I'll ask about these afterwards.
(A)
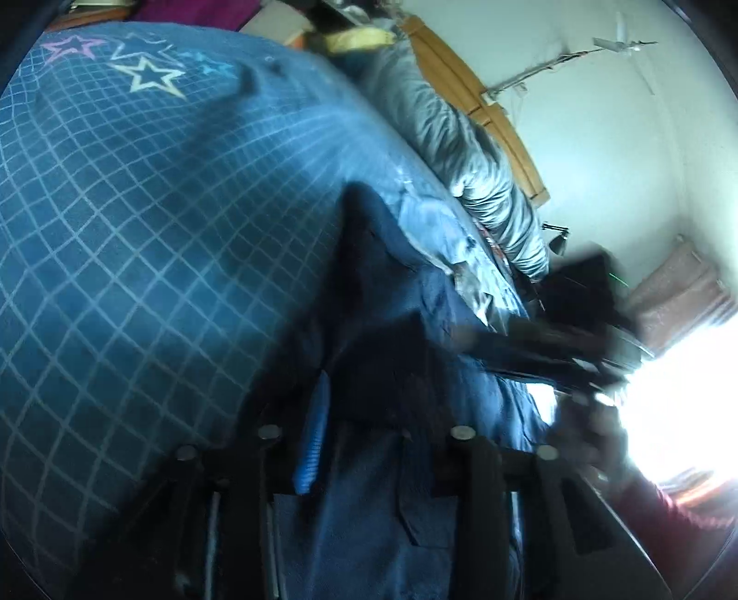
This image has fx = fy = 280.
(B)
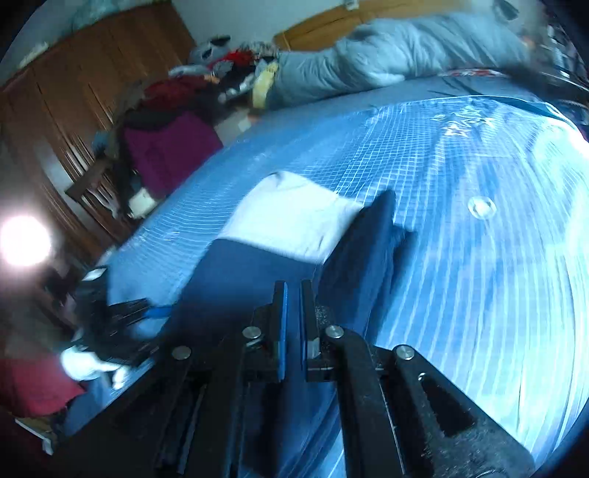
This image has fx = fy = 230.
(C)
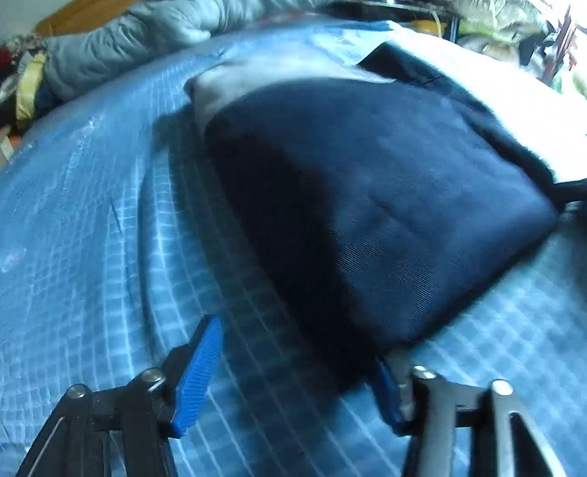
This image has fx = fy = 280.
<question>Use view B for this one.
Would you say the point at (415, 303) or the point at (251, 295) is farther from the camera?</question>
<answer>The point at (251, 295).</answer>
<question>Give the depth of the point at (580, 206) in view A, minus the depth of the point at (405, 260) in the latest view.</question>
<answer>153 centimetres.</answer>
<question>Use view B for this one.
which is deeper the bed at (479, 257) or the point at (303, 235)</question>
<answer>The point at (303, 235).</answer>
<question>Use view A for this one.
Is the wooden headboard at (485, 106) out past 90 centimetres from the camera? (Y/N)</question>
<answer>Y.</answer>
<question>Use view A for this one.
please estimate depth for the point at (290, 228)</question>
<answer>Roughly 17 centimetres.</answer>
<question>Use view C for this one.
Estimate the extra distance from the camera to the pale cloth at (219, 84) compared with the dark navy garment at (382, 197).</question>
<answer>Roughly 15 centimetres.</answer>
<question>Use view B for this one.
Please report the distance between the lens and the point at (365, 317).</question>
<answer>Roughly 17 centimetres.</answer>
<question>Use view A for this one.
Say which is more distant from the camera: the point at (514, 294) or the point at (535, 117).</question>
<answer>The point at (535, 117).</answer>
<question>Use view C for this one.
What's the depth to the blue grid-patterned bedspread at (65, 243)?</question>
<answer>Roughly 18 centimetres.</answer>
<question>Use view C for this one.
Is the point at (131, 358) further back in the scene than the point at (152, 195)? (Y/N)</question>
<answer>N.</answer>
